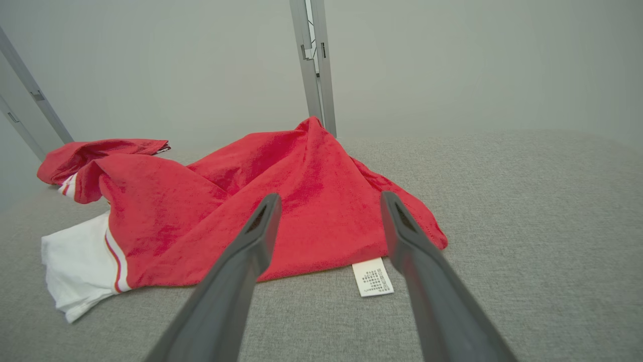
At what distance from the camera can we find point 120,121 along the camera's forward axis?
852 millimetres

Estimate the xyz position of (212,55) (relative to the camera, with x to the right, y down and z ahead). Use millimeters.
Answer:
(-301, -346, 678)

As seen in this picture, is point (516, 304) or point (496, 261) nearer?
point (516, 304)

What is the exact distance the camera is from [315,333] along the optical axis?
6.86 inches

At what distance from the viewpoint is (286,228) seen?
250 millimetres

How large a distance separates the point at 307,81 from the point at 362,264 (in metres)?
0.586

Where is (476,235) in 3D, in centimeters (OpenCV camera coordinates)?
(14.1, 5.0, 22.2)

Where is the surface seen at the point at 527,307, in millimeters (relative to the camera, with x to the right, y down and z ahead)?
(145, 90, 169)

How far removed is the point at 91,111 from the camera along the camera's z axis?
84.6 centimetres

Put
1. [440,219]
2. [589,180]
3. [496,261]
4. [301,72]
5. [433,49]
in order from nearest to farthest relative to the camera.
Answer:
[496,261] → [440,219] → [589,180] → [433,49] → [301,72]

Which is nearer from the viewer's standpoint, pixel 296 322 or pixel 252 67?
pixel 296 322

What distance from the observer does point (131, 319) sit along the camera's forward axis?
0.656 feet

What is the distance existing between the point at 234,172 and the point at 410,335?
244mm

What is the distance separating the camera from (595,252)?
0.194 m

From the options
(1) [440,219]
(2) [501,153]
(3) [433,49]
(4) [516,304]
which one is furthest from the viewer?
(3) [433,49]

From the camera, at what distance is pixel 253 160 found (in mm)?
315

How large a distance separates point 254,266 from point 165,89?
0.877 m

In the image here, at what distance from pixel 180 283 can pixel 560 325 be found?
0.289m

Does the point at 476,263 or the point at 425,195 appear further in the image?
the point at 425,195

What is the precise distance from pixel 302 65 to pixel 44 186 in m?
0.619

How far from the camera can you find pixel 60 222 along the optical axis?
1.079ft

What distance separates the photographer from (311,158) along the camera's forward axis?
31.1 cm

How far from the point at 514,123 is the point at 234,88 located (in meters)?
0.782
